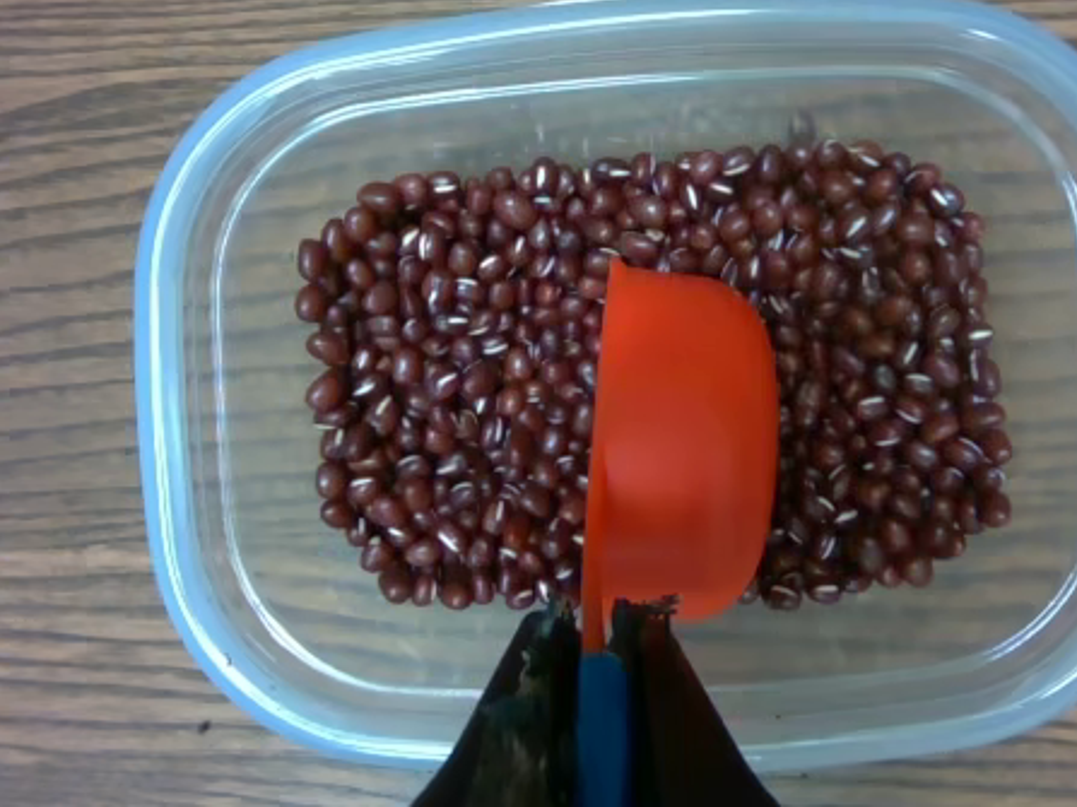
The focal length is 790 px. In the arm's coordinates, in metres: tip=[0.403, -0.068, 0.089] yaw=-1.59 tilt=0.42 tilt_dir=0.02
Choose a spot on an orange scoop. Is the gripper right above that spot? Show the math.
Orange scoop: pixel (683, 466)
Where the gripper would land: (622, 606)
Offset right in the image ≈ 0.009 m
Offset up in the image ≈ 0.021 m
Image right, in the arm's axes = (cos(yaw), sin(yaw)) = (cos(-1.59), sin(-1.59)) = (-0.019, -1.000)
Image up, in the arm's axes = (-sin(yaw), cos(yaw)) = (1.000, -0.019)
Move = offset right × image right + offset up × image up = 0.009 × (-0.019, -1.000) + 0.021 × (1.000, -0.019) = (0.021, -0.009) m
New position = tip + move = (0.403, -0.068) + (0.021, -0.009) = (0.424, -0.077) m
Distance to move = √(0.021² + (-0.009)²) = 0.023 m
Lined up (within 0.02 m)? 0.023 ≥ 0.02, so no
